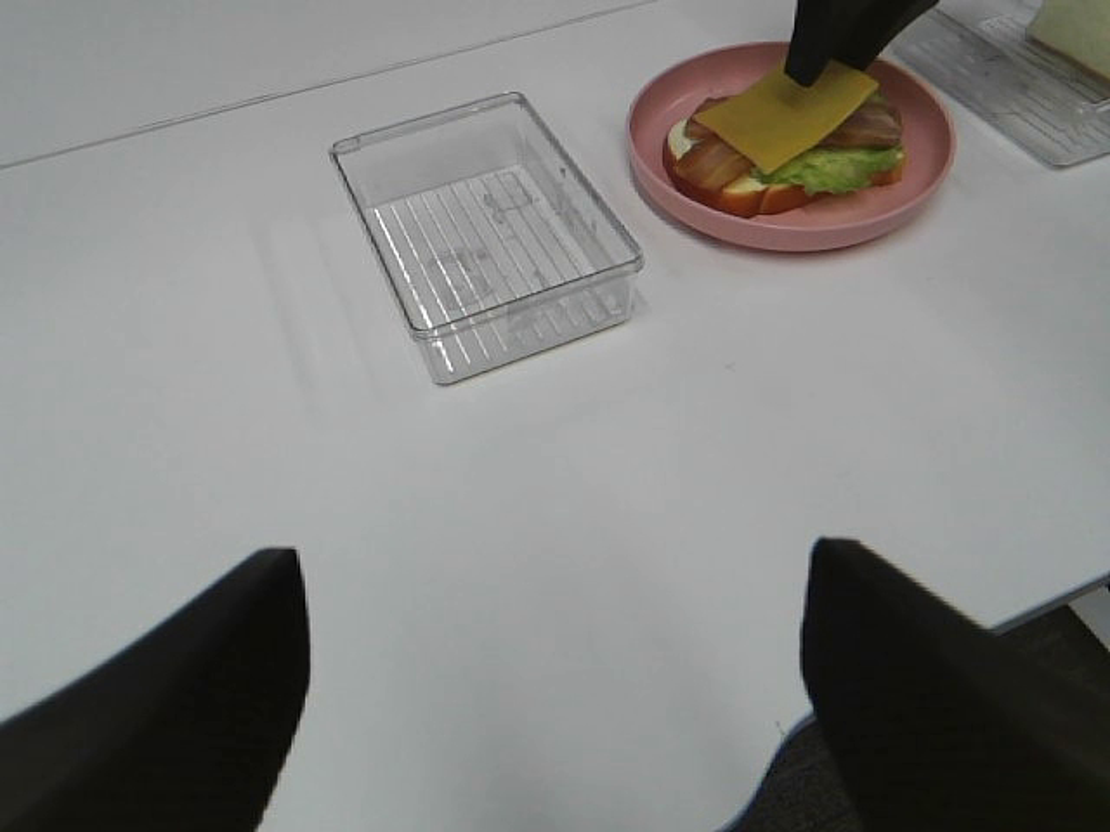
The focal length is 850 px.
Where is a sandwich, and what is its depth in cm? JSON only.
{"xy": [857, 151], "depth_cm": 54.5}
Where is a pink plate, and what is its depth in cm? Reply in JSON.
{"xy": [835, 221], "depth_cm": 53.4}
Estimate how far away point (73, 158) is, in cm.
63.3
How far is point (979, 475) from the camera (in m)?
0.416
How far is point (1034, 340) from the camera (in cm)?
47.1
